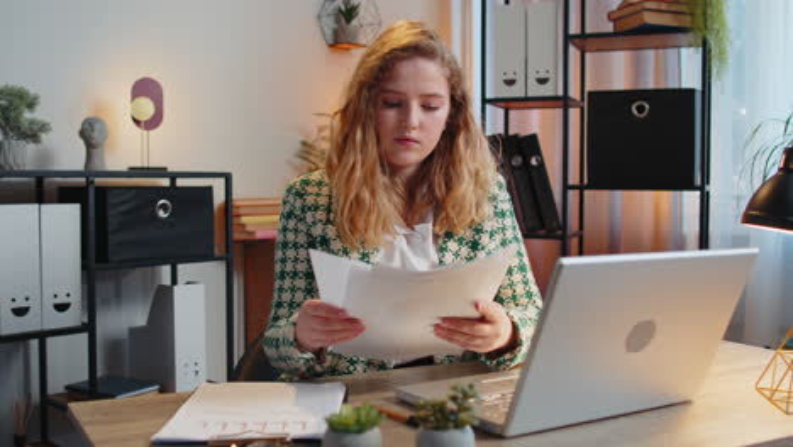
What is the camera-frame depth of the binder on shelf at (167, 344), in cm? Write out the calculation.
Edges: (167, 284), (167, 391)
Actual size across the view ≈ 34.7 cm
Size in the image = 391 − 284 = 107 px
Focal length ≈ 820 px
Distance = focal length × actual size ÷ size in the image = 820 × 34.7 ÷ 107 = 265.9 cm
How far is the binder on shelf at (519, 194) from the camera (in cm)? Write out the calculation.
Edges: (500, 134), (535, 232)
Actual size across the view ≈ 39.5 cm
Size in the image = √((535 − 500)² + (232 − 134)²) = 104 px
Distance = focal length × actual size ÷ size in the image = 820 × 39.5 ÷ 104 = 311.4 cm
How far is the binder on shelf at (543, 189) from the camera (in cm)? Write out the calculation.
Edges: (526, 134), (553, 232)
Actual size across the view ≈ 38.4 cm
Size in the image = √((553 − 526)² + (232 − 134)²) = 102 px
Distance = focal length × actual size ÷ size in the image = 820 × 38.4 ÷ 102 = 308.7 cm
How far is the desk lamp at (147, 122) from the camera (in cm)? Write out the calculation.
Edges: (147, 76), (147, 169)
Actual size across the view ≈ 30.9 cm
Size in the image = 169 − 76 = 93 px
Distance = focal length × actual size ÷ size in the image = 820 × 30.9 ÷ 93 = 272.5 cm
